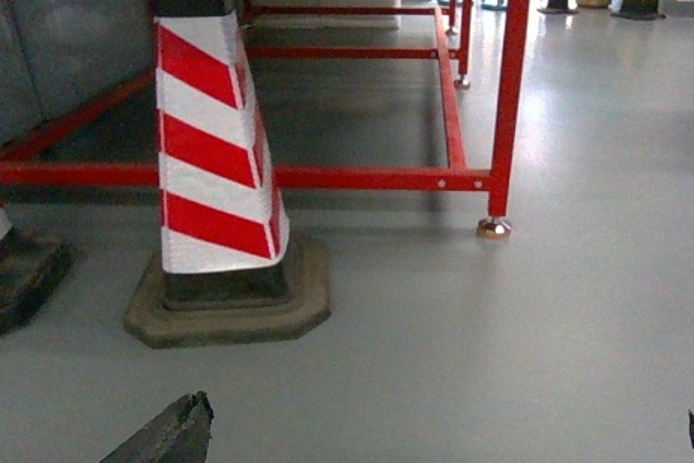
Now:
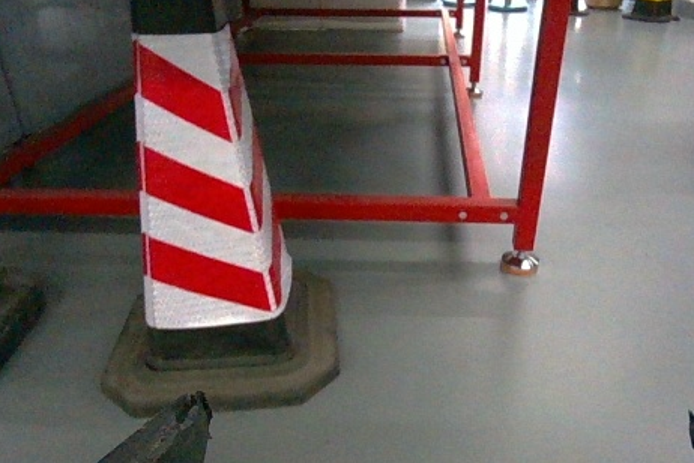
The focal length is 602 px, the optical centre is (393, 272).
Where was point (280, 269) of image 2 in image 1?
[278, 223]
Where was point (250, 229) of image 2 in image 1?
[252, 185]
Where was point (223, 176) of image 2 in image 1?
[230, 139]
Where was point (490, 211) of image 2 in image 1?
[466, 180]
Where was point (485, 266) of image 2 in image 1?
[463, 231]
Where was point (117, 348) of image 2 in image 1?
[137, 294]
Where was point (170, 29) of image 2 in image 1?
[186, 12]
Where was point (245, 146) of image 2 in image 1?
[249, 114]
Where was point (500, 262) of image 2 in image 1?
[477, 227]
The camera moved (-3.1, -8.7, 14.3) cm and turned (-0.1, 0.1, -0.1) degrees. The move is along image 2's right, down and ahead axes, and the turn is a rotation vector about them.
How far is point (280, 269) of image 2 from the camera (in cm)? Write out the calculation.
In image 1: (278, 223)
Lens distortion: small
With the camera's turn undone = (278, 223) rotated by (0.1, -0.1, 0.1) degrees = (277, 222)
Shift in y = 222 - 269 = -47 px
Pixels from centre = 222 - 272 = -50 px
Depth = (focal length × move down - pixels from centre × move ahead) / shift = (602 × (-8.7) - (-50) × 14.3) / (-47) = (-5237.4 - (-715)) / (-47) = -4522.4 / (-47) = 96.2 cm
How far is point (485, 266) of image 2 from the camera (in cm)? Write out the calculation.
In image 1: (463, 231)
Lens distortion: small
With the camera's turn undone = (463, 231) rotated by (0.1, -0.1, 0.1) degrees = (462, 230)
Shift in y = 230 - 266 = -36 px
Pixels from centre = 230 - 272 = -42 px
Depth = (focal length × move down - pixels from centre × move ahead) / shift = (602 × (-8.7) - (-42) × 14.3) / (-36) = (-5237.4 - (-600.6)) / (-36) = -4636.8 / (-36) = 128.8 cm
